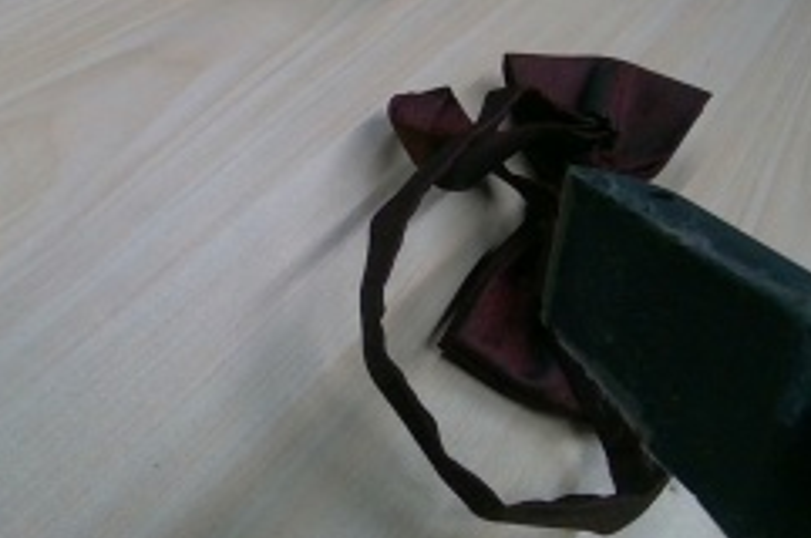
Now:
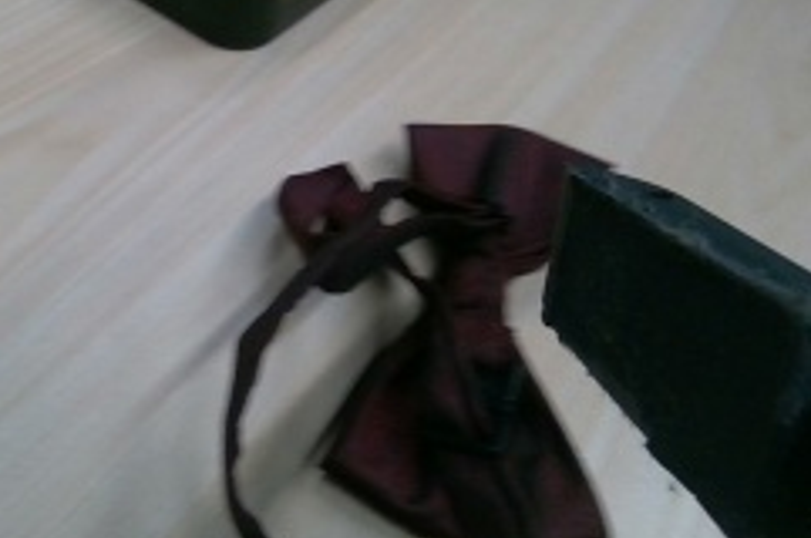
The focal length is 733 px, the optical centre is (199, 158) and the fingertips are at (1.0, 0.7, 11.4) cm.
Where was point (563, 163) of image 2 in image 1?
[662, 90]
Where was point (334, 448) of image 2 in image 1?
[451, 331]
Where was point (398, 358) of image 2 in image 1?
[509, 256]
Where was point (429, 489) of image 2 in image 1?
[544, 366]
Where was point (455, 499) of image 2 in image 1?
[571, 376]
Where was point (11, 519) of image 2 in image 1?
[157, 378]
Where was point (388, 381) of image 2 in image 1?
[502, 275]
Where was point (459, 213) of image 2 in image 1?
[570, 123]
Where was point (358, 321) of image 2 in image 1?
[466, 226]
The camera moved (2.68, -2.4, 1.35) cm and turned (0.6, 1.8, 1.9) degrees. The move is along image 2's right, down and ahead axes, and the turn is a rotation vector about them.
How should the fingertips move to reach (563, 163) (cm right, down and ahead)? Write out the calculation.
Match in image 1: (662, 90)
Lens distortion: small
Without the rotation = (662, 90) rotated by (-0.6, -1.8, -1.9) degrees = (628, 84)
Disparity in y = 84 - 163 = -79 px
Pixels from centre = 84 - 158 = -74 px
Depth = (focal length * move down - pixels from centre * move ahead) / disparity = (733 * (-2.4) - (-74) * 1.35) / (-79) = (-1759.2 - (-99.9)) / (-79) = -1659.3 / (-79) = 21.0 cm
Right of the camera = (x - centre x) * depth / focal length = (563 - 199) * 21.0 / 733 = 10.4 cm
Down from the camera = (y - centre y) * depth / focal length = (163 - 158) * 21.0 / 733 = 0.1 cm
Offset = (right, down, depth) - fingertips = (10.4, 0.1, 21.0) - (1.0, 0.7, 11.4) = (9.4, -0.6, 9.6) cm
Between the fingers? no
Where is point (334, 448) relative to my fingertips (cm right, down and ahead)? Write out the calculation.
Match in image 1: (451, 331)
Lens distortion: small
Without the rotation = (451, 331) rotated by (-0.6, -1.8, -1.9) degrees = (432, 329)
Disparity in y = 329 - 448 = -119 px
Pixels from centre = 329 - 158 = 171 px
Depth = (focal length * move down - pixels from centre * move ahead) / disparity = (733 * (-2.4) - 171 * 1.35) / (-119) = (-1759.2 - 230.85) / (-119) = -1990.05 / (-119) = 16.7 cm
Right of the camera = (x - centre x) * depth / focal length = (334 - 199) * 16.7 / 733 = 3.1 cm
Down from the camera = (y - centre y) * depth / focal length = (448 - 158) * 16.7 / 733 = 6.6 cm
Offset = (right, down, depth) - fingertips = (3.1, 6.6, 16.7) - (1.0, 0.7, 11.4) = (2.1, 5.9, 5.3) cm
Between the fingers? no
